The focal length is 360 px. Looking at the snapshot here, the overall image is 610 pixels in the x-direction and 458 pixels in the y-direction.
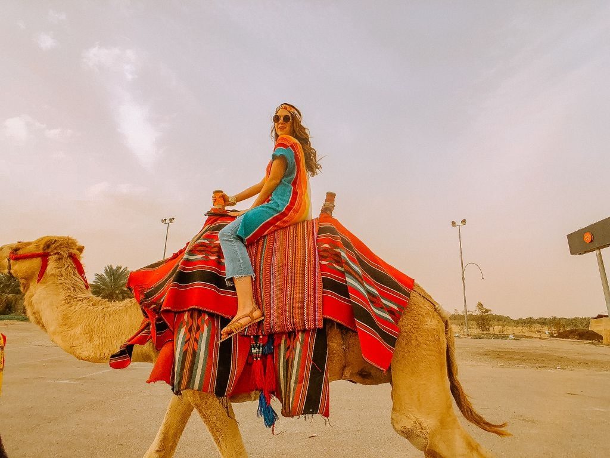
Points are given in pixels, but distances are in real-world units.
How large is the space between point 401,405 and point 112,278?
30.1 meters

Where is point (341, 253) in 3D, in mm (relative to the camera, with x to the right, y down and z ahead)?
(289, 195, 2807)

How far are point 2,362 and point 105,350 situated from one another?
4.85 ft

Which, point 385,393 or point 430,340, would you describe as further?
point 385,393

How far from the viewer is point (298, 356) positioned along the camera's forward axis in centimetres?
249

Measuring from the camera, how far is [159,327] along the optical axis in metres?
2.68

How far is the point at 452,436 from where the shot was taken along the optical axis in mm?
2342

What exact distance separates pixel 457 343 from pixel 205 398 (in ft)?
72.3

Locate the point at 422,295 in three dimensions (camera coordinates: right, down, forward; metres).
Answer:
(0.94, 0.53, 2.85)

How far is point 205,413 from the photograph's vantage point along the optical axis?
259 cm

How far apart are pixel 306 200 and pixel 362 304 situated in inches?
41.3

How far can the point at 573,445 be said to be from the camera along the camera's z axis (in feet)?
14.9

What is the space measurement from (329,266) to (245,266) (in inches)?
25.3

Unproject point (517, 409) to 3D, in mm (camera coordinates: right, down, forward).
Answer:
(3780, 3218, 6336)

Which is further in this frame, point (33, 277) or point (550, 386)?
point (550, 386)

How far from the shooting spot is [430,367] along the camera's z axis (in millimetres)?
2490

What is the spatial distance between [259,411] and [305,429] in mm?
3272

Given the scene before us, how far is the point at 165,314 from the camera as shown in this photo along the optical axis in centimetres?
254

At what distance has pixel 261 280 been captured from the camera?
271 centimetres

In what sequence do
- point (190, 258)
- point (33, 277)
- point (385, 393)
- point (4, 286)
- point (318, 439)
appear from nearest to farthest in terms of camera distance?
point (190, 258)
point (33, 277)
point (318, 439)
point (385, 393)
point (4, 286)

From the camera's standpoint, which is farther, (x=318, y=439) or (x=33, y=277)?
(x=318, y=439)

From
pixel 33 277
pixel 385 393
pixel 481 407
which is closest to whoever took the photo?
pixel 33 277

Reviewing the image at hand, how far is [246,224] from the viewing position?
9.12 ft
